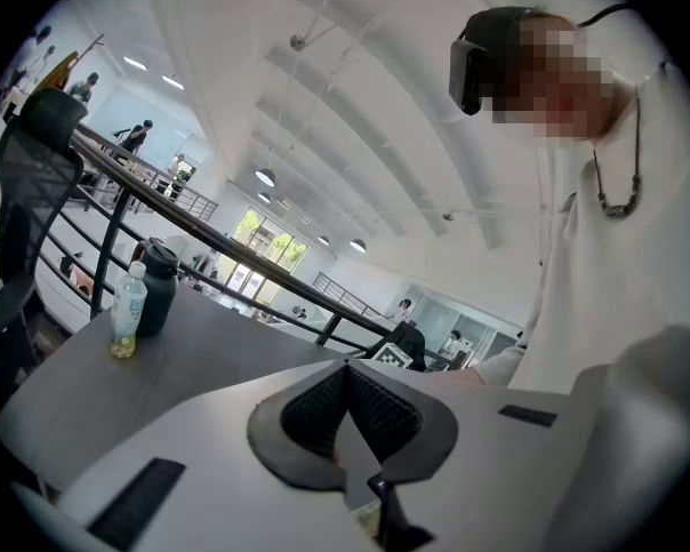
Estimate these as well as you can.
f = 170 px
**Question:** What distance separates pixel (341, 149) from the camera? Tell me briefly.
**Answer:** Approximately 288cm.

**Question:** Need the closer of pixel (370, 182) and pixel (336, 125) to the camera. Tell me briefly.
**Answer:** Pretty sure it's pixel (336, 125).

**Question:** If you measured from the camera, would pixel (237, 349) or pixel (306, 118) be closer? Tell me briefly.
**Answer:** Pixel (237, 349) is nearer the lens.

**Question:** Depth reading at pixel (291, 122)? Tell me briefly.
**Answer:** About 254cm.

